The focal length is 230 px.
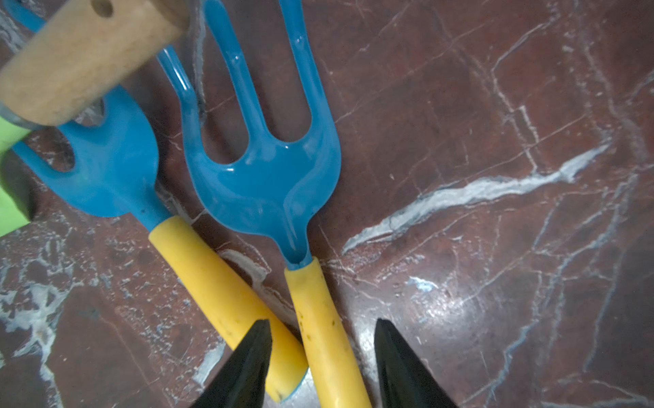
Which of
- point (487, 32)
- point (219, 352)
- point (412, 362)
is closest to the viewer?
point (412, 362)

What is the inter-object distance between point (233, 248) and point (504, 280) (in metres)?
0.146

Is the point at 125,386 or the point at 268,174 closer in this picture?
the point at 268,174

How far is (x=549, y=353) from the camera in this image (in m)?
0.120

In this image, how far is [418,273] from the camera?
12.2 centimetres

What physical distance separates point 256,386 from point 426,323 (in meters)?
0.092

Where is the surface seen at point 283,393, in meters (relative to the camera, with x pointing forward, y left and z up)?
(0.110, 0.018, -0.086)

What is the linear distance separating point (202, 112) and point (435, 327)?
0.166m

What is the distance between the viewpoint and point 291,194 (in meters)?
0.112

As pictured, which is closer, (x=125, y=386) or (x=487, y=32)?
(x=487, y=32)

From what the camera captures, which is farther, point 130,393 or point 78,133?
point 130,393

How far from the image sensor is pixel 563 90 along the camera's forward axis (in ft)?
0.348

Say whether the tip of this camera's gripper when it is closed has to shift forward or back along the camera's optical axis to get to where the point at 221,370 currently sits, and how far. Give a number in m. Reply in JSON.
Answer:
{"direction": "back", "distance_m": 0.027}

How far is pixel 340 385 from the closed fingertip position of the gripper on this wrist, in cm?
3.5

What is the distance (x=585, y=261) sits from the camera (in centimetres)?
11.3

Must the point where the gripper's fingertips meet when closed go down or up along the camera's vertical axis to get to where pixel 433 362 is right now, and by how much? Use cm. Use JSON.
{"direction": "down", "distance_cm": 3.3}

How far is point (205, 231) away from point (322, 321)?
0.260ft

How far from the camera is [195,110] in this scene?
0.120m

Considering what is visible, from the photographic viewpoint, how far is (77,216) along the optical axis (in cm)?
13.9

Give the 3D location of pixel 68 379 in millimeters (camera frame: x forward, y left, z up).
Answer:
(153, 168, -112)

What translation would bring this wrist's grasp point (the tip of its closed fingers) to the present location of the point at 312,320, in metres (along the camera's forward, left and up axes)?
(0.012, 0.005, -0.001)

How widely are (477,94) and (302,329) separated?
0.442 feet

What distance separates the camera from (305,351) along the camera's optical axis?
113 millimetres

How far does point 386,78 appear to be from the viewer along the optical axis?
11.3 cm

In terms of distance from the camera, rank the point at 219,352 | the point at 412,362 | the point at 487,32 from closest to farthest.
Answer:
the point at 412,362, the point at 487,32, the point at 219,352

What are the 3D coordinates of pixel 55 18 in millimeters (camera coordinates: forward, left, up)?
(80, 93, 59)

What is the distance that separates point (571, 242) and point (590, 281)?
0.069ft
